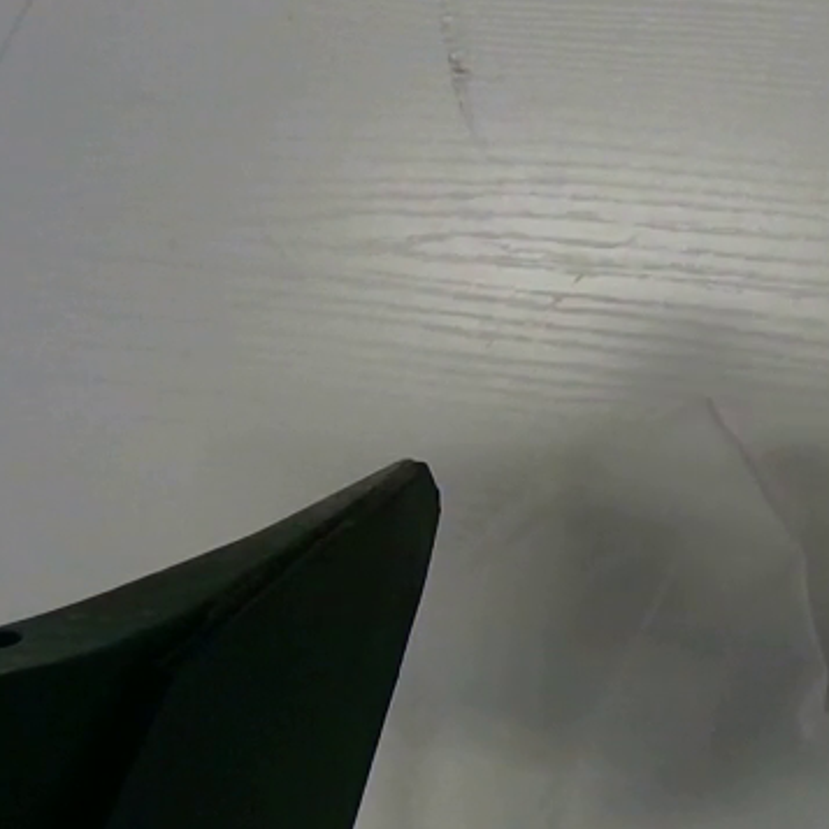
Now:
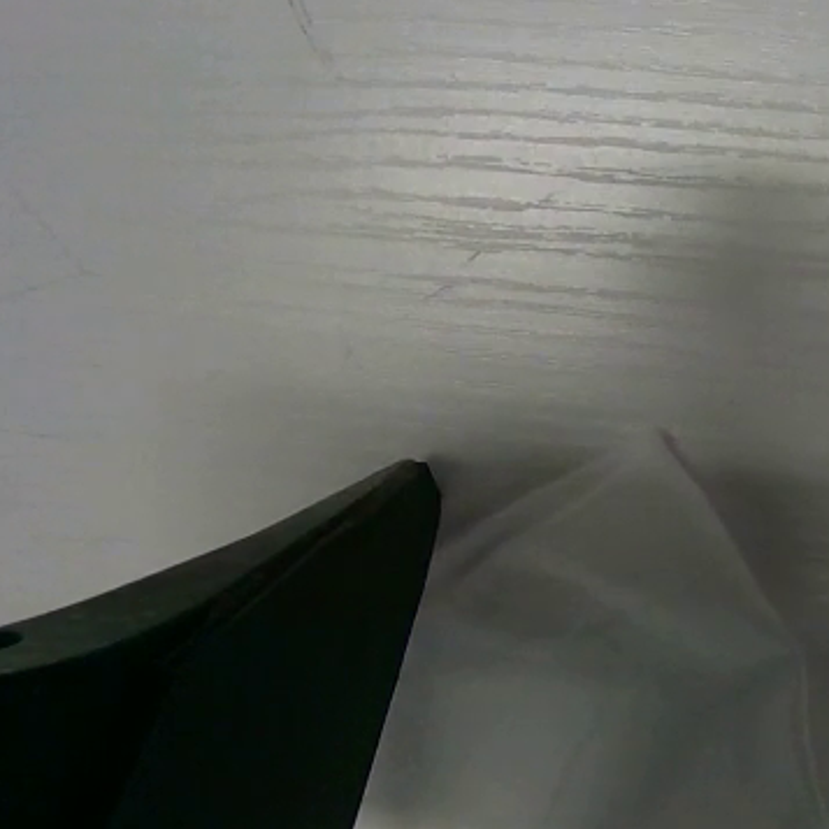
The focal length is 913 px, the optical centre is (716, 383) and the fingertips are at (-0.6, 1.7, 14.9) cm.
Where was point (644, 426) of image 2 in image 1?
[691, 396]
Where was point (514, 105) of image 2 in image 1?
[608, 178]
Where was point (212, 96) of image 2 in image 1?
[401, 169]
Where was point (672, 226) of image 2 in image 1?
[713, 260]
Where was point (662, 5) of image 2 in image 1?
[709, 115]
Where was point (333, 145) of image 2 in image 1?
[484, 202]
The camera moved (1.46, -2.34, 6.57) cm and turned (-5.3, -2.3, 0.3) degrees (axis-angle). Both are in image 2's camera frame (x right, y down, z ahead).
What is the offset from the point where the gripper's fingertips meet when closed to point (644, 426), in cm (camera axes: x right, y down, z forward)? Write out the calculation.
Same point in image 1: (691, 396)
Lens distortion: small
With the camera's turn undone = (691, 396) rotated by (5.3, 2.3, -0.3) degrees = (728, 311)
Disparity in y = 311 - 426 = -115 px
Pixels from centre = 311 - 383 = -72 px
Depth = (focal length * move down - pixels from centre * move ahead) / disparity = (913 * (-2.34) - (-72) * 6.57) / (-115) = (-2136.42 - (-473.04)) / (-115) = -1663.38 / (-115) = 14.5 cm
Right of the camera = (x - centre x) * depth / focal length = (644 - 716) * 14.5 / 913 = -1.1 cm
Down from the camera = (y - centre y) * depth / focal length = (426 - 383) * 14.5 / 913 = 0.7 cm
Offset = (right, down, depth) - fingertips = (-1.1, 0.7, 14.5) - (-0.6, 1.7, 14.9) = (-0.5, -1.0, -0.4) cm
Is that point where the fingertips would close? yes
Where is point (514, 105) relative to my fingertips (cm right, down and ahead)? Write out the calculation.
Same point in image 1: (608, 178)
Lens distortion: small
With the camera's turn undone = (608, 178) rotated by (5.3, 2.3, -0.3) degrees = (641, 89)
Disparity in x = 641 - 514 = 127 px
Pixels from centre = 641 - 716 = -75 px
Depth = (focal length * move right - pixels from centre * move ahead) / disparity = (913 * 1.46 - (-75) * 6.57) / 127 = (1332.98 - (-492.75)) / 127 = 1825.73 / 127 = 14.4 cm
Right of the camera = (x - centre x) * depth / focal length = (514 - 716) * 14.4 / 913 = -3.2 cm
Down from the camera = (y - centre y) * depth / focal length = (105 - 383) * 14.4 / 913 = -4.4 cm
Offset = (right, down, depth) - fingertips = (-3.2, -4.4, 14.4) - (-0.6, 1.7, 14.9) = (-2.6, -6.1, -0.5) cm
Is that point where the fingertips would close? no
